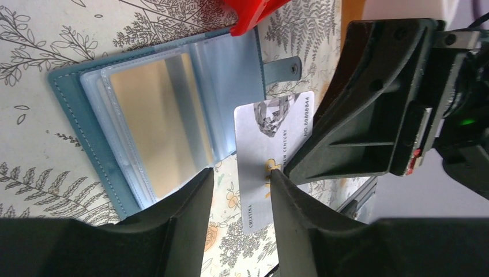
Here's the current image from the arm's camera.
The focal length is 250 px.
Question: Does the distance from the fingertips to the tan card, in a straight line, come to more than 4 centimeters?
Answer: Yes.

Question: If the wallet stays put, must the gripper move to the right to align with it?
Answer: No.

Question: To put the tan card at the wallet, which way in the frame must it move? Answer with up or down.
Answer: Up.

